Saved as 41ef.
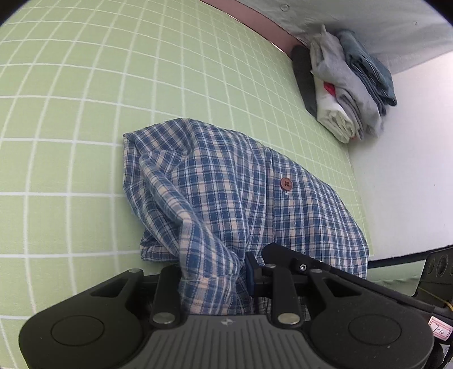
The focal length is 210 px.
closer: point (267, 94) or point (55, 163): Point (55, 163)
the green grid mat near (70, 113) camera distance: 13.1cm
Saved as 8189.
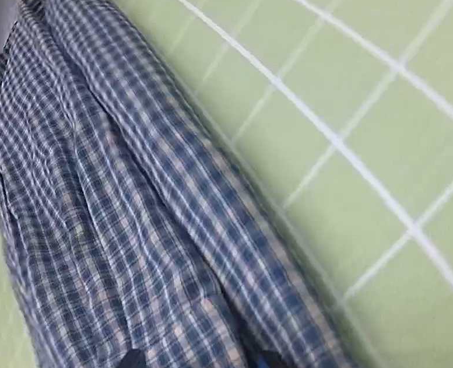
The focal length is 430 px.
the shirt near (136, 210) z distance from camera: 21.1cm
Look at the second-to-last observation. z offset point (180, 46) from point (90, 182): 10.3cm
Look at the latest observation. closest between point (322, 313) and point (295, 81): Point (322, 313)
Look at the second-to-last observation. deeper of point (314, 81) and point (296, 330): Point (314, 81)
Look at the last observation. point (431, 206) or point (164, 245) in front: Point (431, 206)
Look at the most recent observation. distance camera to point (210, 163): 18.7cm
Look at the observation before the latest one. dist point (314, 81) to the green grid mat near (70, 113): 61.4cm
